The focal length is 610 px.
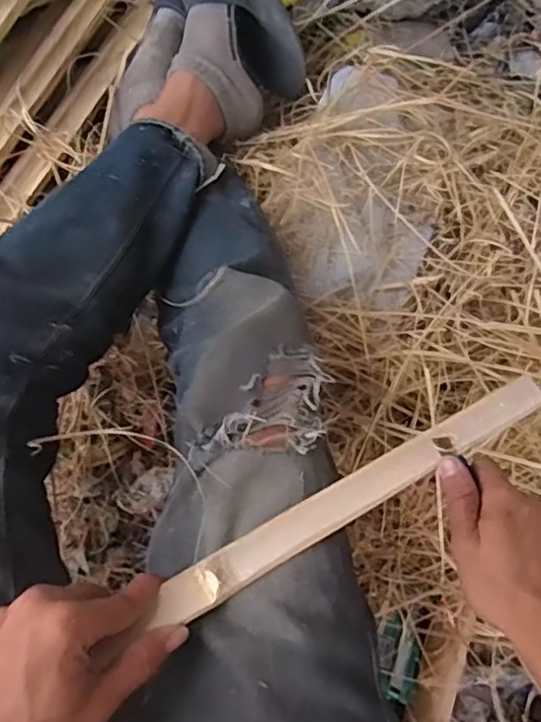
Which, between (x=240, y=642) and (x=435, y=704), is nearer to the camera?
(x=240, y=642)

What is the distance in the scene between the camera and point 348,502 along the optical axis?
0.46 m

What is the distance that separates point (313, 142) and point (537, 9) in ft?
1.69

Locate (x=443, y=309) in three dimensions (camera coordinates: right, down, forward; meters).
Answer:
(0.192, -0.057, 0.667)

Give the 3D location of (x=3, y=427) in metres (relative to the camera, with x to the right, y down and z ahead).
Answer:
(-0.190, 0.046, 0.450)

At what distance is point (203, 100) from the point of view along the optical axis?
0.67 m

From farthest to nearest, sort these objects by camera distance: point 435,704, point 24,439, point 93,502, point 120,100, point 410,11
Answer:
1. point 410,11
2. point 120,100
3. point 93,502
4. point 435,704
5. point 24,439

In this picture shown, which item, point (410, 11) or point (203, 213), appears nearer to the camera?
point (203, 213)

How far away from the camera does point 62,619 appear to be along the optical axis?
1.147 ft

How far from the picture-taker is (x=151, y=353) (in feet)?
2.34

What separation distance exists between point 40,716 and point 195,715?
102 mm

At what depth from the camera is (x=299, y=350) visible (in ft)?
1.59

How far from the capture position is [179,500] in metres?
0.47

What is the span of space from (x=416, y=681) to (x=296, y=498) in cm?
28.9

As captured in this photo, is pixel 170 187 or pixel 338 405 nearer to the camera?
pixel 170 187

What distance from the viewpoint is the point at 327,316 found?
66.9cm

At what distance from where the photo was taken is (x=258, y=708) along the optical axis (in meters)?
0.39

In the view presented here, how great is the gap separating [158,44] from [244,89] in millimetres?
140

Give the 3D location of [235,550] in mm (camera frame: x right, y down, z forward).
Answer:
(-24, 129, 431)

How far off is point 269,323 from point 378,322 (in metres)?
0.23

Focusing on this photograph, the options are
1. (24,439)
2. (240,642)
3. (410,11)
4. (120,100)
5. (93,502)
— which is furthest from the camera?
(410,11)

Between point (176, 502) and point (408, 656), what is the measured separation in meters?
0.32

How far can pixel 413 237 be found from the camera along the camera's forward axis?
0.69 m
